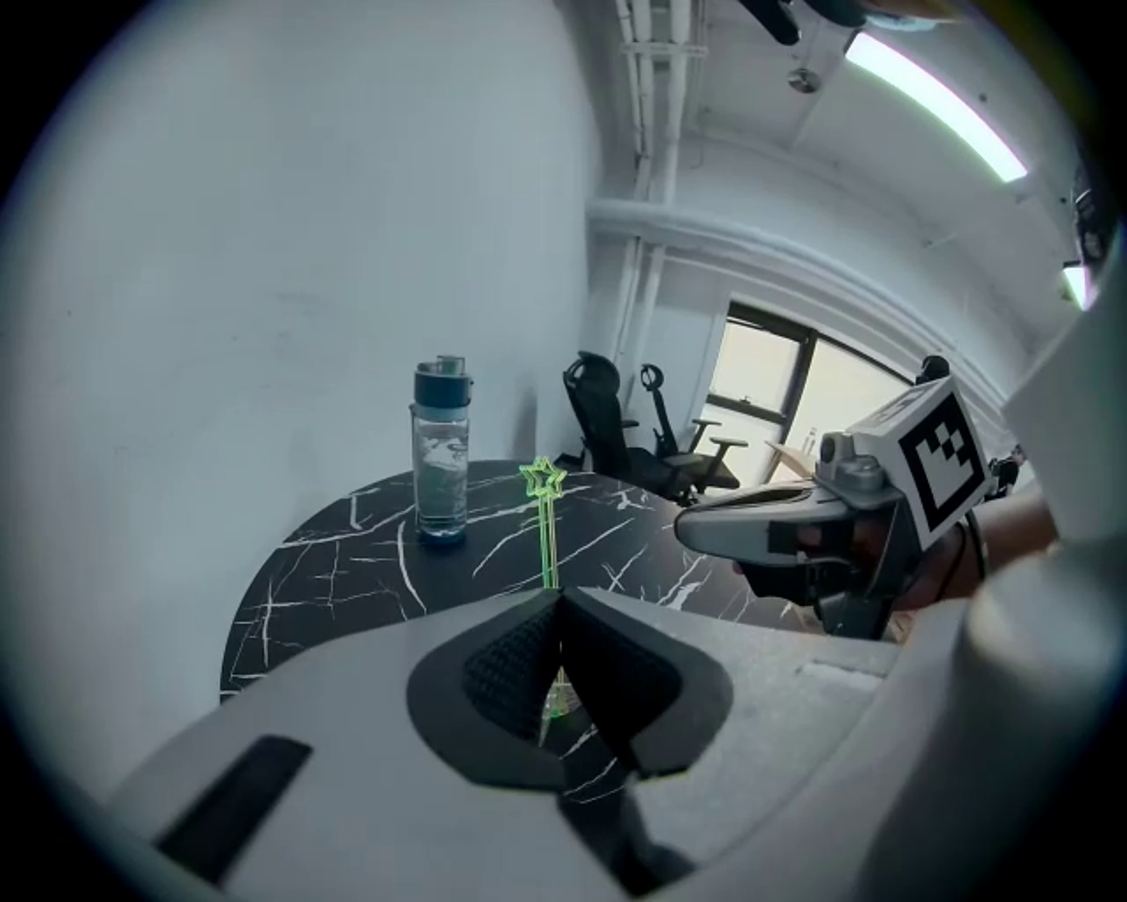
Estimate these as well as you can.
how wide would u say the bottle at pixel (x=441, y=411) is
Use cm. Close to 6.6 centimeters.
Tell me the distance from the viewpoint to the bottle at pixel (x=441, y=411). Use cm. About 28.9 centimeters from the camera.
